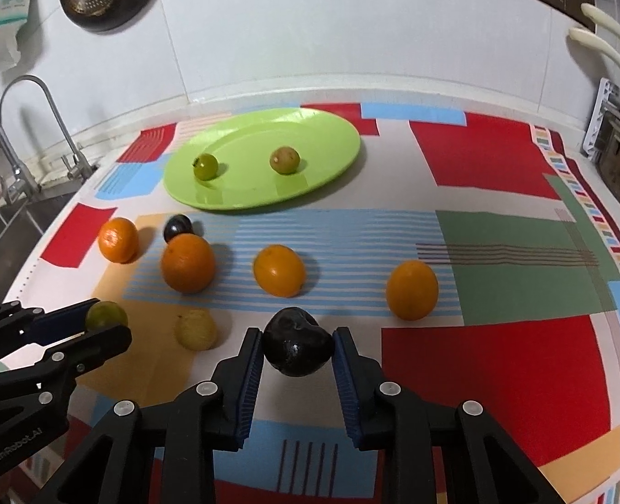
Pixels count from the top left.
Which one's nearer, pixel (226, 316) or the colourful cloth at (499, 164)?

pixel (226, 316)

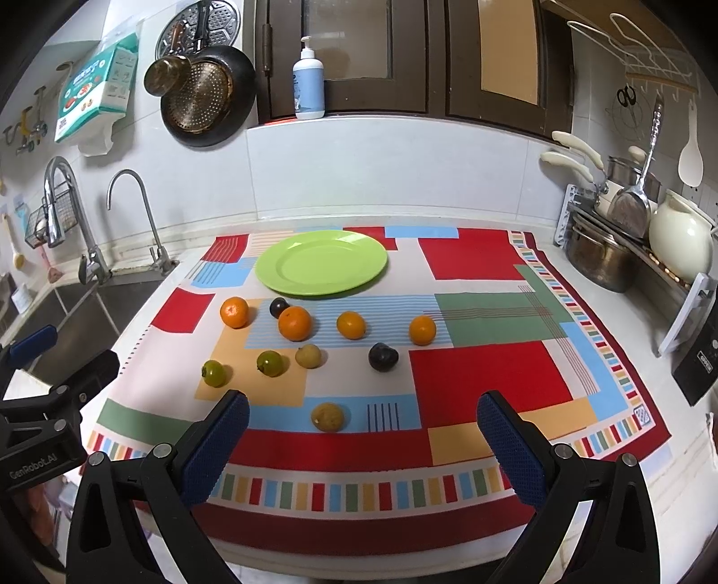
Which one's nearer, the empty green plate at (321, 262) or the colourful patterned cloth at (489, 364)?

colourful patterned cloth

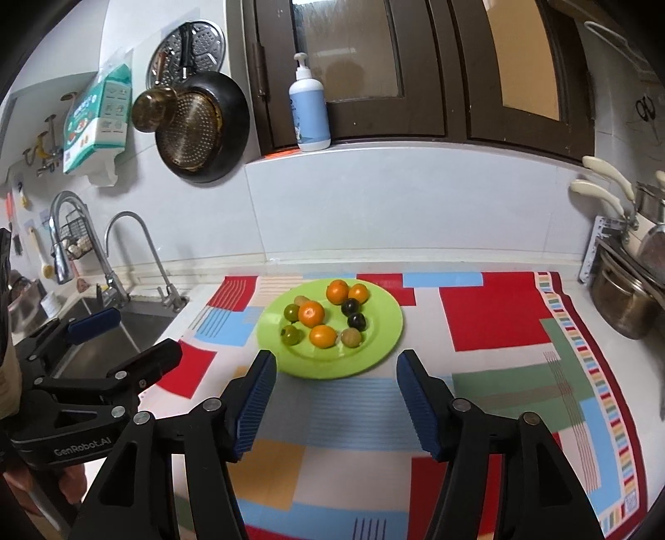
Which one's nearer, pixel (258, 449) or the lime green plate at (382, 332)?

pixel (258, 449)

